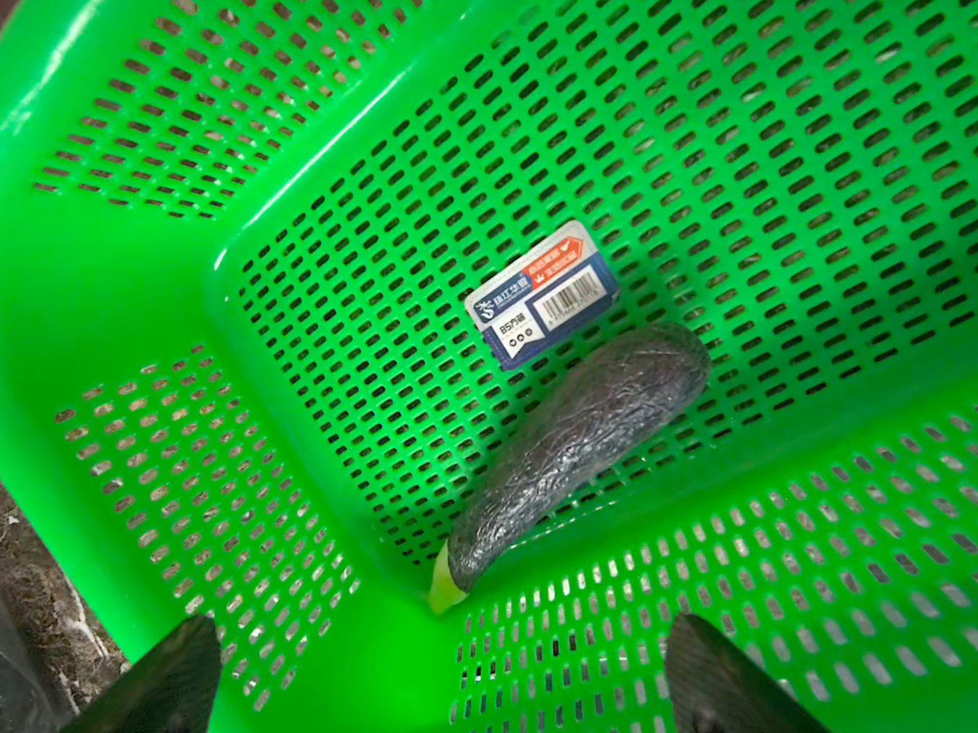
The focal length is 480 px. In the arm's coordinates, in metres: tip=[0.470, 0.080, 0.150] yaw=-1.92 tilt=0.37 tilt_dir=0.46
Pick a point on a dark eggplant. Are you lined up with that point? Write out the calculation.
Dark eggplant: at (577, 440)
Going straight down, the gripper lands at: (510, 444)
Error right in the image ≈ 0.025 m
Error up in the image ≈ 0.007 m
Image right, in the arm's axes = (cos(yaw), sin(yaw)) = (cos(-1.92), sin(-1.92)) = (-0.342, -0.940)
Image up, in the arm's axes = (-sin(yaw), cos(yaw)) = (0.940, -0.342)
Move = error right × image right + error up × image up = 0.025 × (-0.342, -0.940) + 0.007 × (0.940, -0.342) = (-0.002, -0.026) m
Target = tip + move = (0.470, 0.080) + (-0.002, -0.026) = (0.468, 0.054) m
Distance to move = √((-0.002)² + (-0.026)²) = 0.026 m
Lined up (within 0.02 m)? 0.026 ≥ 0.02, so no
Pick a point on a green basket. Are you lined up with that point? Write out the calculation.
Green basket: at (2, 294)
Going straight down, the gripper lands at: (510, 444)
Error right in the image ≈ -0.160 m
Error up in the image ≈ 0.057 m
Image right, in the arm's axes = (cos(yaw), sin(yaw)) = (cos(-1.92), sin(-1.92)) = (-0.342, -0.940)
Image up, in the arm's axes = (-sin(yaw), cos(yaw)) = (0.940, -0.342)
Move = error right × image right + error up × image up = -0.160 × (-0.342, -0.940) + 0.057 × (0.940, -0.342) = (0.108, 0.131) m
Target = tip + move = (0.470, 0.080) + (0.108, 0.131) = (0.578, 0.211) m
Distance to move = √(0.108² + 0.131²) = 0.170 m
Lined up (within 0.02 m)? 0.170 ≥ 0.02, so no
